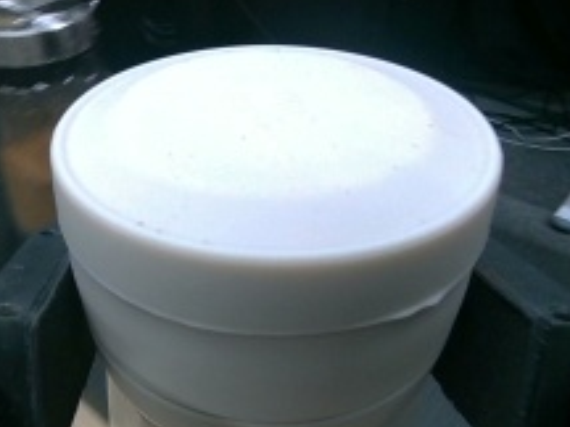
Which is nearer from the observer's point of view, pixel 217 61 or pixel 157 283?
pixel 157 283

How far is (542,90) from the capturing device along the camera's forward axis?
2139 mm

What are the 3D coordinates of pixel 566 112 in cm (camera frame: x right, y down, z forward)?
(92.8, -34.1, 207.3)

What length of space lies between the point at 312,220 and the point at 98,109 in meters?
0.035

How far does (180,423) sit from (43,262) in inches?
1.18

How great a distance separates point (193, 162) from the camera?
0.223ft

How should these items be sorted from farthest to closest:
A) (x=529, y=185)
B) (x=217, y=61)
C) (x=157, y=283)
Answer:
(x=529, y=185) → (x=217, y=61) → (x=157, y=283)

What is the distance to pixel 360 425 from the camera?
76mm

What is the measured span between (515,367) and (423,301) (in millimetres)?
21

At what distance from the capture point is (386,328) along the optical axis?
0.217ft

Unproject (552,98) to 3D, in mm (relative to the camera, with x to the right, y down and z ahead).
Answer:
(910, -396, 2127)

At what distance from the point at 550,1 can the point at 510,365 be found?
86.40 inches

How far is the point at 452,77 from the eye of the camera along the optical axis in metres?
2.251

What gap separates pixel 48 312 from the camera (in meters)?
0.070

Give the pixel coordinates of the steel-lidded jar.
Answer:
(27, 88)

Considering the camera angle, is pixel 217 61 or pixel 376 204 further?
pixel 217 61

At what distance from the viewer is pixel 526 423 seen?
0.078m

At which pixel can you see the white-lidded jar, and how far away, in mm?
(278, 259), 57 mm

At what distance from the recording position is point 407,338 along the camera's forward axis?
0.230 ft
